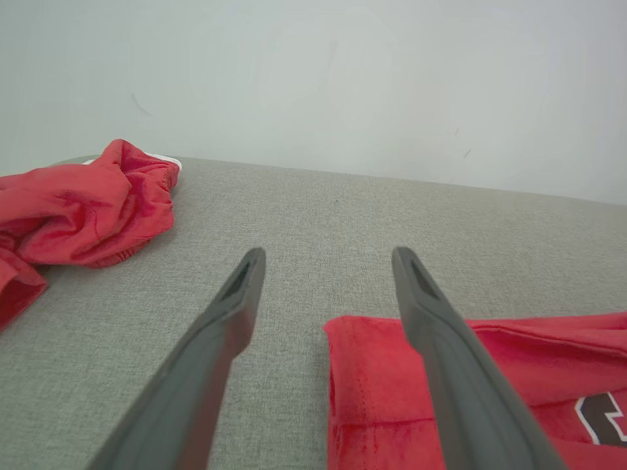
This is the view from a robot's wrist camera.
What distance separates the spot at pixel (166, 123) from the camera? 525 mm
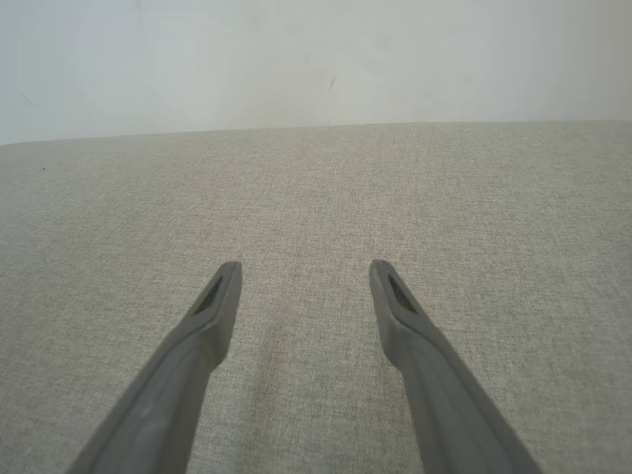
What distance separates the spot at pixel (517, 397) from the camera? 115 mm
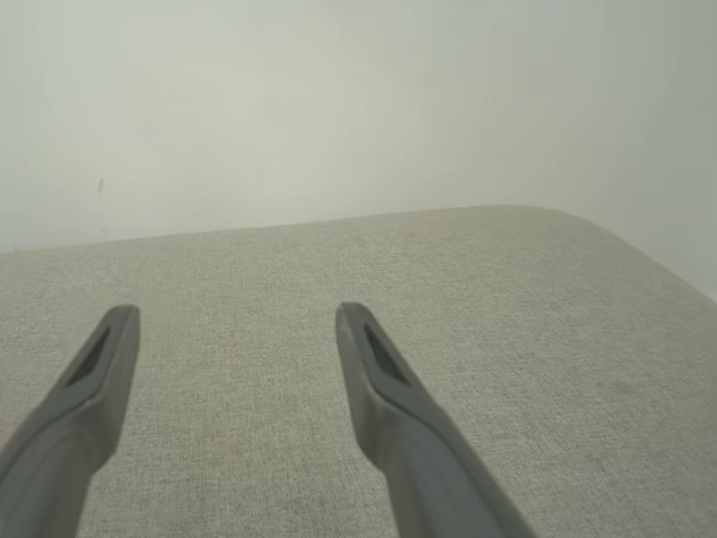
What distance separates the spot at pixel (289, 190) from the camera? 540 mm
